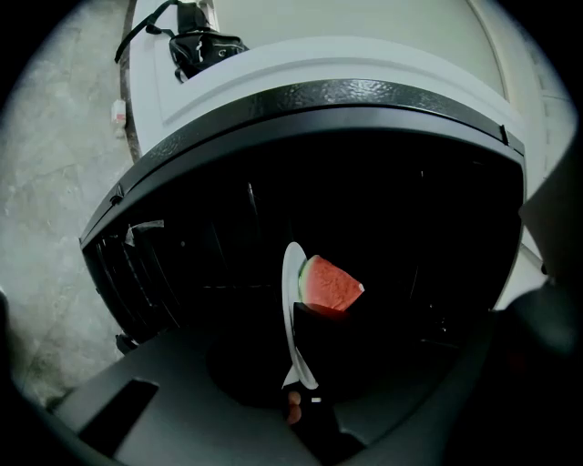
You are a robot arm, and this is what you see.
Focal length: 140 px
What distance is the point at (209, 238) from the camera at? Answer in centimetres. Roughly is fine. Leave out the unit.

38

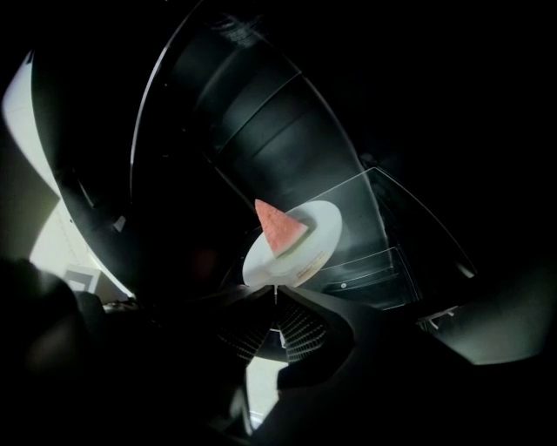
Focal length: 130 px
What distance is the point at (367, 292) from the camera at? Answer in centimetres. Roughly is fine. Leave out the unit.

38

